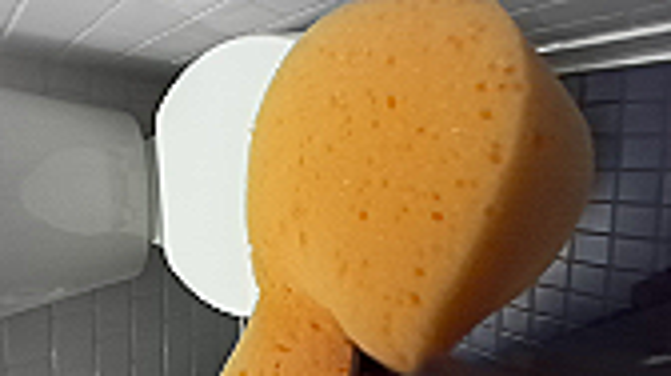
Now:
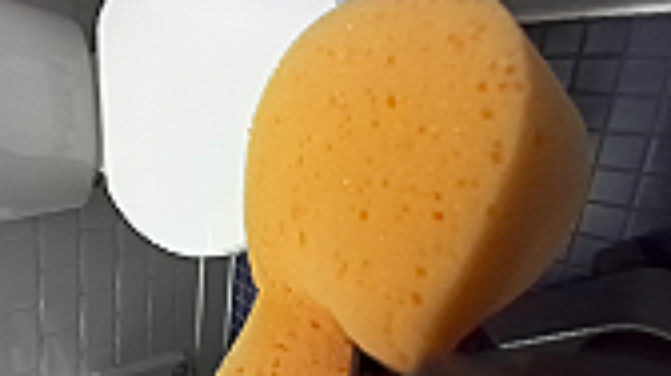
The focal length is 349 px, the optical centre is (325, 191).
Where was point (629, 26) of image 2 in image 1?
[622, 74]
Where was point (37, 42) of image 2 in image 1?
[102, 137]
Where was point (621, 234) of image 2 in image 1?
[654, 265]
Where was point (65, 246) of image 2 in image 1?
[118, 314]
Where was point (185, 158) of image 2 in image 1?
[241, 230]
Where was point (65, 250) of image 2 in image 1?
[118, 318]
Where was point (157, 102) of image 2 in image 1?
[212, 183]
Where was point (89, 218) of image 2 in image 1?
[139, 288]
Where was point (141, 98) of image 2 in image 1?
[197, 180]
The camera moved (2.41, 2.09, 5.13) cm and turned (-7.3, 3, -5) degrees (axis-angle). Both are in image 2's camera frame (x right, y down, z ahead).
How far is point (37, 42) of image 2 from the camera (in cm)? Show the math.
In image 1: (102, 137)
Lens distortion: small
Without the rotation = (102, 137) rotated by (7.3, -3, 5) degrees = (75, 66)
Disparity in x = 75 - 37 = 38 px
Pixels from centre = 75 - 325 = -250 px
Depth = (focal length · move right - pixels from centre · move ahead) / disparity = (349 · 2.41 - (-250) · 5.13) / 38 = (841.09 - (-1282.5)) / 38 = 2123.59 / 38 = 55.9 cm
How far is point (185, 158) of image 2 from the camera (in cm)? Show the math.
In image 1: (241, 230)
Lens distortion: small
Without the rotation = (241, 230) rotated by (7.3, -3, 5) degrees = (221, 177)
Disparity in x = 221 - 185 = 36 px
Pixels from centre = 221 - 325 = -104 px
Depth = (focal length · move right - pixels from centre · move ahead) / disparity = (349 · 2.41 - (-104) · 5.13) / 36 = (841.09 - (-533.52)) / 36 = 1374.61 / 36 = 38.2 cm
